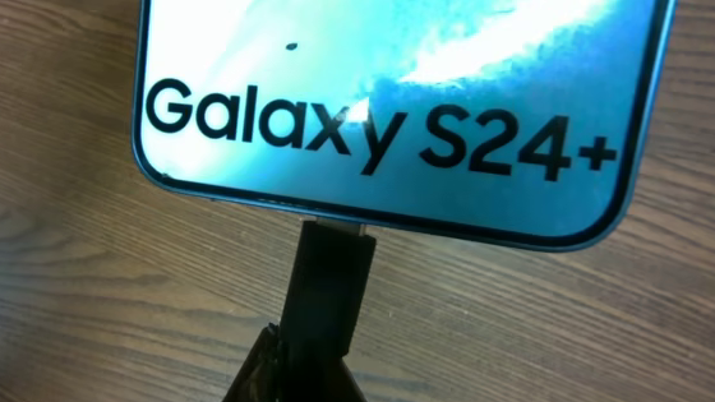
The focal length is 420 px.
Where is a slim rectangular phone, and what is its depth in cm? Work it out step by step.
Location: (411, 98)
Edge pixels: (134, 109), (650, 109)
Size in pixels = 650 - 134 = 516 px
Real size ≈ 7.7 cm
Depth = focal length · real size / size in pixels = 420 · 7.7 / 516 = 6.3 cm
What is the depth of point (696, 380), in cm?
21.2
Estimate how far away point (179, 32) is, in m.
0.067
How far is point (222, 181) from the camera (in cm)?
6.9
